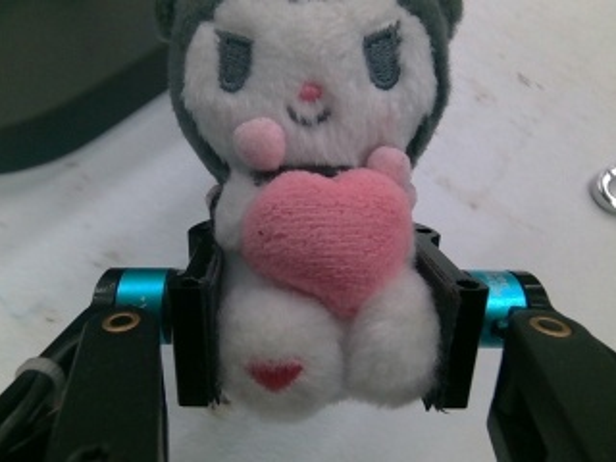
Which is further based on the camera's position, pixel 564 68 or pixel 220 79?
pixel 564 68

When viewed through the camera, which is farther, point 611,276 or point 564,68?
point 564,68

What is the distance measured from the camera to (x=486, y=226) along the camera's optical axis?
0.208 meters

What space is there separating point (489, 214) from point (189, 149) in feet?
0.495

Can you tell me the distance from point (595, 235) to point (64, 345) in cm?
23.2

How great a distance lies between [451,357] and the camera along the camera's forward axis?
7.6cm

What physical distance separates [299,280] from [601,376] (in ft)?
0.145

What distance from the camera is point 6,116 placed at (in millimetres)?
198

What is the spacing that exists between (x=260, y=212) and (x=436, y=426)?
0.465ft

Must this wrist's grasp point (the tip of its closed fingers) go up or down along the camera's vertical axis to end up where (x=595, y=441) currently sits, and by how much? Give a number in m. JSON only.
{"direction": "down", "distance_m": 0.017}

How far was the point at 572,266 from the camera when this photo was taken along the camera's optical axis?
205 millimetres

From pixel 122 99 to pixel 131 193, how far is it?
0.047m

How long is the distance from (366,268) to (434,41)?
0.040 m

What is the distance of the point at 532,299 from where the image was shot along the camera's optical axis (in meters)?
0.086

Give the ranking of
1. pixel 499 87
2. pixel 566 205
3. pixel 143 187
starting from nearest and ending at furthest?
pixel 143 187
pixel 566 205
pixel 499 87

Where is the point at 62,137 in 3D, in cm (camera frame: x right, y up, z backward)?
(-11.4, 4.3, -18.4)

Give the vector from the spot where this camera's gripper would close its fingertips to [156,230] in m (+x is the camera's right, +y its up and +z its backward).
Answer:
(-0.067, 0.008, -0.069)

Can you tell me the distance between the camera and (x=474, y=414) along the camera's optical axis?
0.169m

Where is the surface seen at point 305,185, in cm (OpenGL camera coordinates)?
(-0.1, 0.7, -6.2)

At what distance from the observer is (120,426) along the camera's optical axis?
47mm

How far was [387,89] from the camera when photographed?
0.222ft

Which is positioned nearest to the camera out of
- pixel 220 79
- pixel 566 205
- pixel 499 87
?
pixel 220 79

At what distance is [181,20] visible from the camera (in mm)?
70

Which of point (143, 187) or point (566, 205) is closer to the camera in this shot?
point (143, 187)

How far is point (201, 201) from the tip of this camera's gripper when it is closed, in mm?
96

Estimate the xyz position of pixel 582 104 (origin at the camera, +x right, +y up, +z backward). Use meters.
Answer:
(0.156, 0.072, -0.253)

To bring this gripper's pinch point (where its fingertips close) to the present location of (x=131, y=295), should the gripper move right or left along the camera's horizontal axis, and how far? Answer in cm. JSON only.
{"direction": "left", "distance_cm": 3.3}
